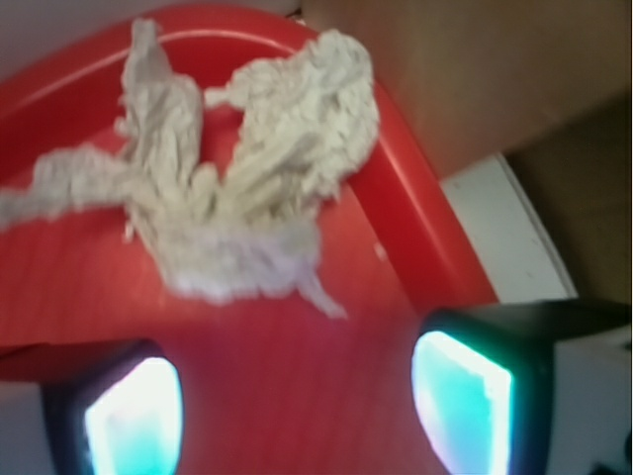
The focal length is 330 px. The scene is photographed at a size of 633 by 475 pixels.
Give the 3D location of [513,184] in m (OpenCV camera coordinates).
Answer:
(0.079, -0.021, 0.117)

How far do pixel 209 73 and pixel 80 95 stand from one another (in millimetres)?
38

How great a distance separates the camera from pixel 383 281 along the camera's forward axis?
10.2 centimetres

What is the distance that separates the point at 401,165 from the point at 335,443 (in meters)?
0.083

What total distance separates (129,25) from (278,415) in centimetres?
12.2

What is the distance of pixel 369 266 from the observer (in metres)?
0.102

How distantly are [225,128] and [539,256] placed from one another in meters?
0.120

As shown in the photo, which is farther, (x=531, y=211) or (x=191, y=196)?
(x=531, y=211)

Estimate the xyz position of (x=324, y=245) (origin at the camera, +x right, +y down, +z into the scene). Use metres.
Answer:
(0.007, 0.001, 0.101)

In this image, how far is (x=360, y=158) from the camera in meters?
0.085

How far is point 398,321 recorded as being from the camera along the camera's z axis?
0.331 ft

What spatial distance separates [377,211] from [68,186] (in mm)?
81

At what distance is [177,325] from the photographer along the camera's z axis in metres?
0.093

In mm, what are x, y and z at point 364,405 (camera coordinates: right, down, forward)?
(19, 49, 97)

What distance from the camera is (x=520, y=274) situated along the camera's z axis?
0.114 m

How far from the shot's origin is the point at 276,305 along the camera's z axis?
0.318 feet

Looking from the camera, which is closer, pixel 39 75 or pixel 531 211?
pixel 39 75

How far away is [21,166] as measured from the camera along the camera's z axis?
93 millimetres

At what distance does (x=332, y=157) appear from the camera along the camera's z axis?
0.273 feet

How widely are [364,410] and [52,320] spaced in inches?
3.75
